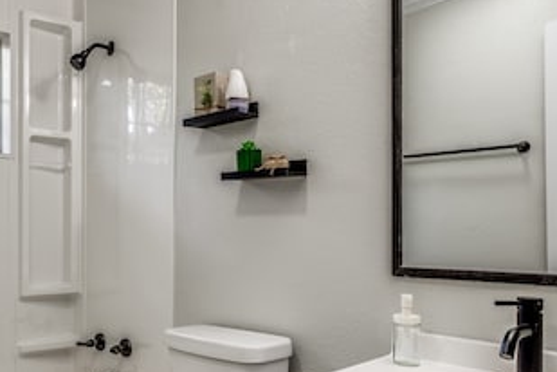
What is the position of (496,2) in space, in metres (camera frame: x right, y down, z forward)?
(0.49, -0.42, 1.38)

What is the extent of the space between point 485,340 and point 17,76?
2.14 m

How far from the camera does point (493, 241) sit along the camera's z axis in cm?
131

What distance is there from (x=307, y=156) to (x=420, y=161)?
34 centimetres

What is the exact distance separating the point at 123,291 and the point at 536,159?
1.61 metres

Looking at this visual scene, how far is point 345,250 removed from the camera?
1520 mm

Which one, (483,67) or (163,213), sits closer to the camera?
(483,67)

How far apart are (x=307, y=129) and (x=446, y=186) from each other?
0.44 metres

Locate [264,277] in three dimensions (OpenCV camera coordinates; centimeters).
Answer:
(-6, 31, 168)

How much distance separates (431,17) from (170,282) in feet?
4.11

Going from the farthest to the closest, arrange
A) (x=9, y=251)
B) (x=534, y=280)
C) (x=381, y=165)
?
1. (x=9, y=251)
2. (x=381, y=165)
3. (x=534, y=280)

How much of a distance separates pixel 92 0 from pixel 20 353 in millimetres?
1738

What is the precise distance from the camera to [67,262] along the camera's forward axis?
2.36 m

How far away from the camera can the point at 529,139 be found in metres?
1.30

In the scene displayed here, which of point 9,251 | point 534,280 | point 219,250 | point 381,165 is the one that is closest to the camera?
point 534,280

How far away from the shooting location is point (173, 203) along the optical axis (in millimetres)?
1966

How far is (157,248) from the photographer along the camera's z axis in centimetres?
201

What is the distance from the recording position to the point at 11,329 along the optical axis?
212 centimetres

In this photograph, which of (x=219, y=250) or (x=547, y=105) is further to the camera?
(x=219, y=250)

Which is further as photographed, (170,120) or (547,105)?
(170,120)

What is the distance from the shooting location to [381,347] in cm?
142

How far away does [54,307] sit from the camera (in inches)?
90.4

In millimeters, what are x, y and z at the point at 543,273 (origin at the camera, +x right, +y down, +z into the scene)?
(561, 201, 1238)
